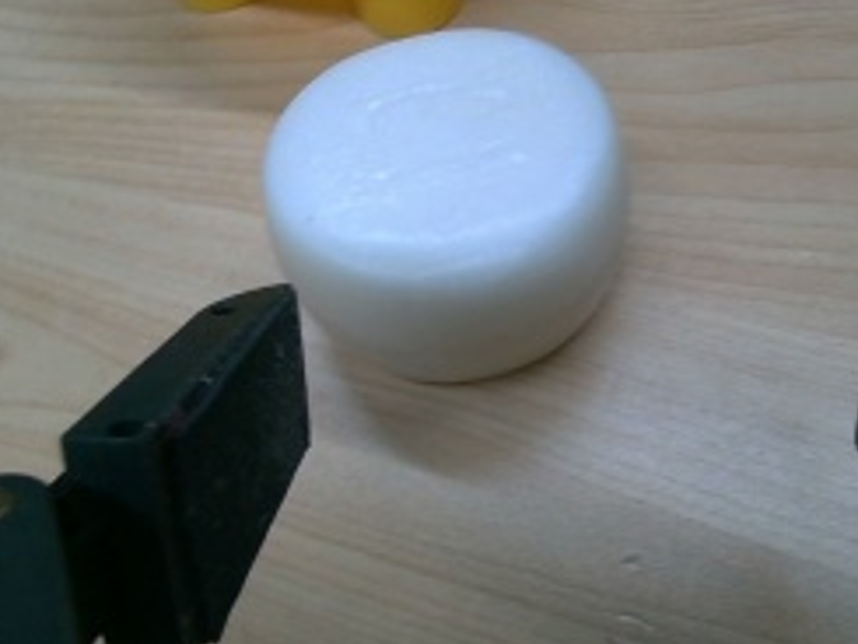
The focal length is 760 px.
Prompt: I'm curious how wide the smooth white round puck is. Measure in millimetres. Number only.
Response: 58

